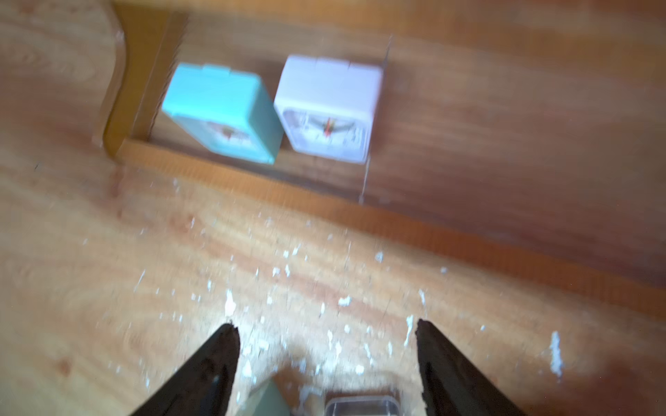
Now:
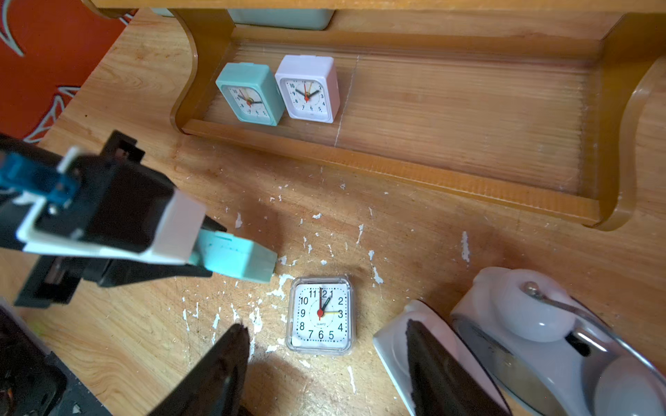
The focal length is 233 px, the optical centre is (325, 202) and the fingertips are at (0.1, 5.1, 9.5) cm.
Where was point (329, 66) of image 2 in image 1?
[375, 88]
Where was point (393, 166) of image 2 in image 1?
[465, 247]
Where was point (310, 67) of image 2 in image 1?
[341, 90]
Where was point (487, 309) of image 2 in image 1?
out of view
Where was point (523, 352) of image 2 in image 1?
out of view
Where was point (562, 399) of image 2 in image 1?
out of view
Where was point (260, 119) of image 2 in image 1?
[246, 153]
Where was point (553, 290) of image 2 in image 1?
out of view
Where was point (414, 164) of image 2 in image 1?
[493, 239]
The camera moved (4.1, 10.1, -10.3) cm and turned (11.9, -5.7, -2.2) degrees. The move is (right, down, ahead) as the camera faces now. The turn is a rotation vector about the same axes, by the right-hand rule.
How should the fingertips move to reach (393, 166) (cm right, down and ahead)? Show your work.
Same point in image 1: (465, 247)
Lens distortion: small
Corrected for the turn = (465, 247) rotated by (-11.9, 5.7, 2.2) degrees = (507, 312)
Parallax in y = 312 - 166 = 146 px
Pixels from centre = 312 - 202 = 110 px
Depth = (focal length * move down - pixels from centre * move ahead) / parallax = (233 * 10.1 - 110 * (-10.3)) / 146 = (2353.3 - (-1133)) / 146 = 3486.3 / 146 = 23.9 cm
Right of the camera: about 6.9 cm
Down from the camera: about -3.4 cm
From the fingertips = (right, down, depth) - fingertips = (6.9, -3.4, 23.9) - (0.1, 5.1, 9.5) = (6.8, -8.5, 14.4) cm
If I closed now, would that point be between the fingertips? no
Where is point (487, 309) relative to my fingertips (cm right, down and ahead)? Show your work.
Same point in image 1: out of view, so can't triangulate
Depth by eye: about 14.4 cm
Right of the camera: about 10.0 cm
Down from the camera: about 6.2 cm
From the fingertips = (right, down, depth) - fingertips = (10.0, 6.2, 14.4) - (0.1, 5.1, 9.5) = (9.9, 1.1, 4.9) cm
If I closed now, would that point be between the fingertips? no
